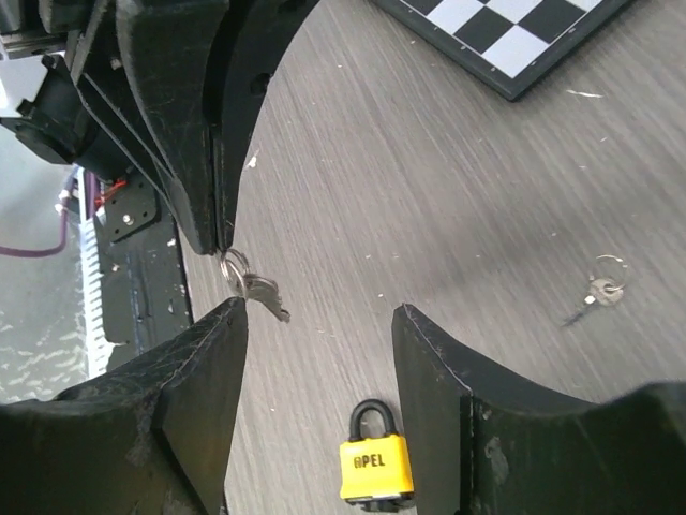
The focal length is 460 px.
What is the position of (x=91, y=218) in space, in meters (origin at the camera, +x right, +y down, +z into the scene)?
(-0.292, -0.045, 0.526)

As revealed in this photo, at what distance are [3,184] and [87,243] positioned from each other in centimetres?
23.2

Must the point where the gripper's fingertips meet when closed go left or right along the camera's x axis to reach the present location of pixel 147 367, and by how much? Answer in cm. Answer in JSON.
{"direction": "left", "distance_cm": 3.0}

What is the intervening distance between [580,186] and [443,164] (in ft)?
0.334

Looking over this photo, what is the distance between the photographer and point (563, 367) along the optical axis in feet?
0.982

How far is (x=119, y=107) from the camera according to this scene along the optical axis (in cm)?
15.5

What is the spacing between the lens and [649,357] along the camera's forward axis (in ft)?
0.930

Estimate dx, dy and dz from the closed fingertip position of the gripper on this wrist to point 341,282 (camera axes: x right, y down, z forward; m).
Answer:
(0.006, 0.003, 0.231)

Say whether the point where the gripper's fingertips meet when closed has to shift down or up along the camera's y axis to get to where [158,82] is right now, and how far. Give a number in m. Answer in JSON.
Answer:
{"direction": "up", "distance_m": 0.062}

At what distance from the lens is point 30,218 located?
57.5cm

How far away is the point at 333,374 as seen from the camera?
0.357 metres

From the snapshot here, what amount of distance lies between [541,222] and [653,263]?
7.2 centimetres

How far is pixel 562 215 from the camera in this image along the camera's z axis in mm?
330

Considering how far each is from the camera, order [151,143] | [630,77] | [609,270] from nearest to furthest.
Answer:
[151,143], [609,270], [630,77]

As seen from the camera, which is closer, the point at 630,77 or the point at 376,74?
the point at 630,77

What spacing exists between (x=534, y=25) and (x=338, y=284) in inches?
10.03

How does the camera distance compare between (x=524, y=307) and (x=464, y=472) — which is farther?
(x=524, y=307)

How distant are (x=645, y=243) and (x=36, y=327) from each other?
1.902ft

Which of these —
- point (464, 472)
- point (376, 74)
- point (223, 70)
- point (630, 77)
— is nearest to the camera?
point (464, 472)

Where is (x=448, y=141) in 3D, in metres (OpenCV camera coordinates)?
(0.086, -0.095, 0.383)

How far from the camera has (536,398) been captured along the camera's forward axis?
75mm

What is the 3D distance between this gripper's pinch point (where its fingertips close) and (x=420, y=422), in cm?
5.5

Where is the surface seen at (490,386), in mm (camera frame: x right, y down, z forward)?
(26, 23, 82)

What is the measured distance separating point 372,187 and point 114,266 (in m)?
0.292

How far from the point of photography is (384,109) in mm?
419

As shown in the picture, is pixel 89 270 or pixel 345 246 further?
pixel 89 270

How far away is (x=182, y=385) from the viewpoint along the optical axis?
82 mm
